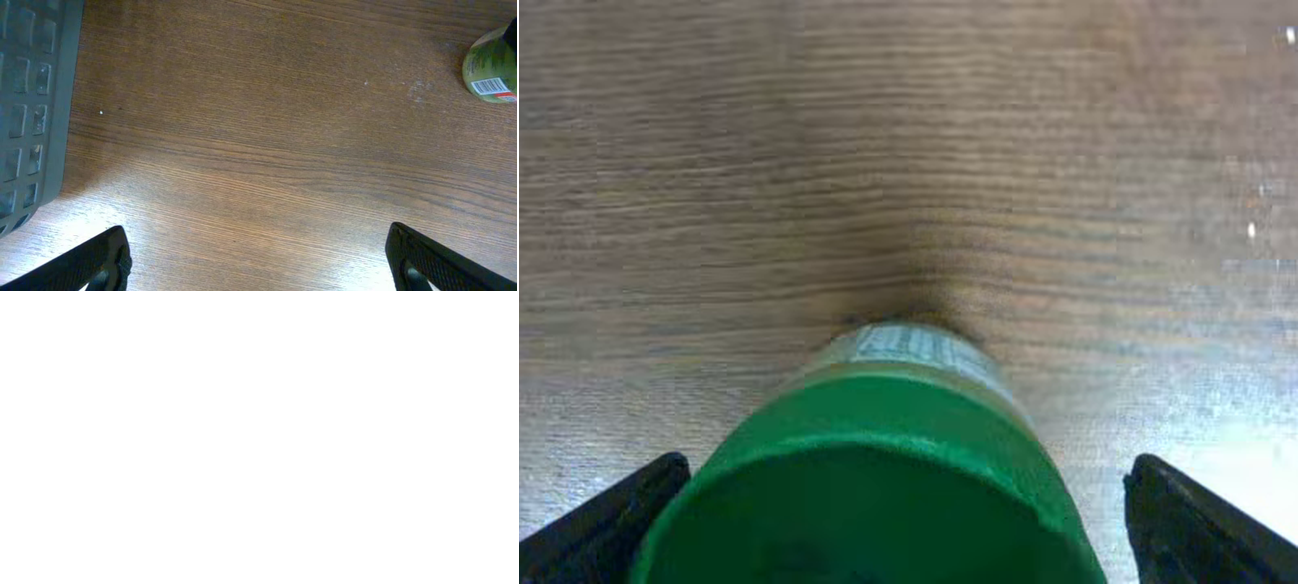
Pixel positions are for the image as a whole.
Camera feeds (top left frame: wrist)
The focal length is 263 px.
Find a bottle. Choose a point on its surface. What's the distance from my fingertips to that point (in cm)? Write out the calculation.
Where the fingertips would meet: at (256, 239), depth ≈ 9.5 cm
Bottle: at (493, 68), depth ≈ 20.9 cm
Forward = object depth - fingertip depth = 20.9 - 9.5 = 11.4 cm
Right of the fingertips ≈ 18.9 cm
Down from the fingertips ≈ -9.6 cm
Total distance = √(forward² + right² + down²) = √(11.4² + 18.9² + (-9.6)²) = 24.1 cm
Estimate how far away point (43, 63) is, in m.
0.225
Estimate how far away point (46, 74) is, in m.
0.231
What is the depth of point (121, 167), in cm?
28.9
